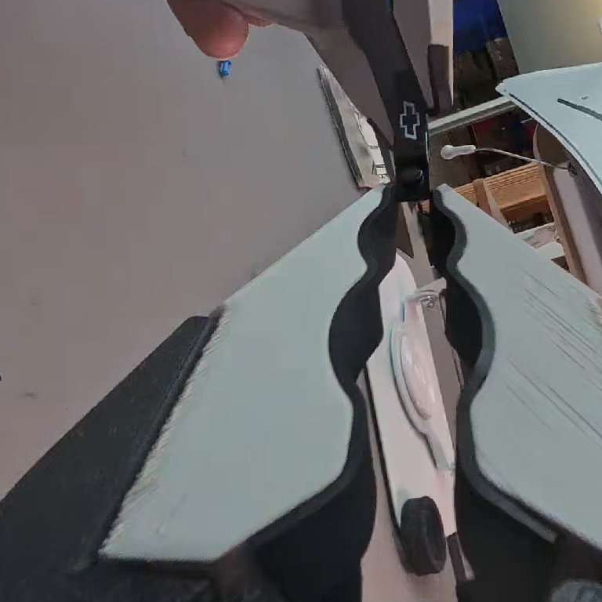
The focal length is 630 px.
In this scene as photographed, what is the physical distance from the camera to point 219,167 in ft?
1.002

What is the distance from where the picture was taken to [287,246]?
35.0 centimetres

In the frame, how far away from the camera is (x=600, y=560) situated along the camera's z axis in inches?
2.39

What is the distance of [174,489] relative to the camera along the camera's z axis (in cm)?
7.5

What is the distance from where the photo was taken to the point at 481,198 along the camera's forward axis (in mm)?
2611

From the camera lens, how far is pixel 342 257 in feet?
0.355

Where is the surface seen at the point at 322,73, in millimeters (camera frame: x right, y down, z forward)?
(23, -183, 491)

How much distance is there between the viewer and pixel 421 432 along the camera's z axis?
452 millimetres

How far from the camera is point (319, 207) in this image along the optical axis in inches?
16.19

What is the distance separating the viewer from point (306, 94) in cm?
45.0
